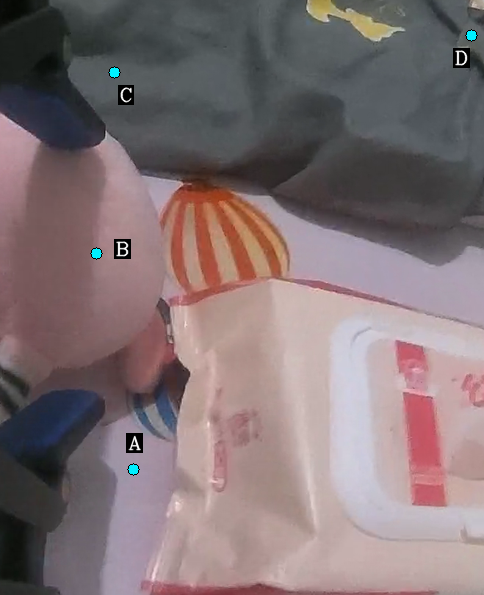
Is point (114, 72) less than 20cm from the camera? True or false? False.
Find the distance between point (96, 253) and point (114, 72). 15.2cm.
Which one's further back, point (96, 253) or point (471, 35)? Point (471, 35).
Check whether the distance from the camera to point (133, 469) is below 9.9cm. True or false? False.
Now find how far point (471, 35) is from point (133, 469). 45.5cm.
